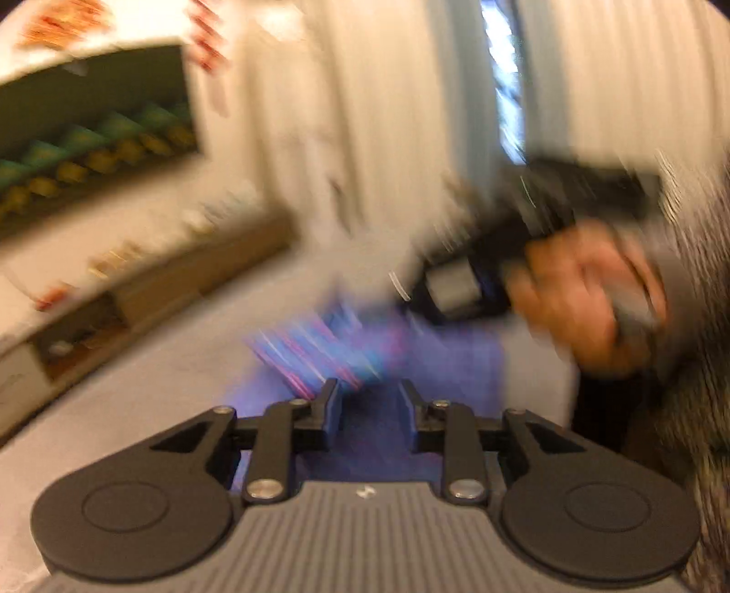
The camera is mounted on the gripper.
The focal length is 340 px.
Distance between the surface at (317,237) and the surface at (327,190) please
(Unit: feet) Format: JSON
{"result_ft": 1.1}

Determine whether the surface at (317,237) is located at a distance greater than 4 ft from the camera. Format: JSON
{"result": true}

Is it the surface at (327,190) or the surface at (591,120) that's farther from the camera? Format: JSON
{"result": "surface at (327,190)"}

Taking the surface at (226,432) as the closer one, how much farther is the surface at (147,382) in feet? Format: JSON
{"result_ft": 1.1}

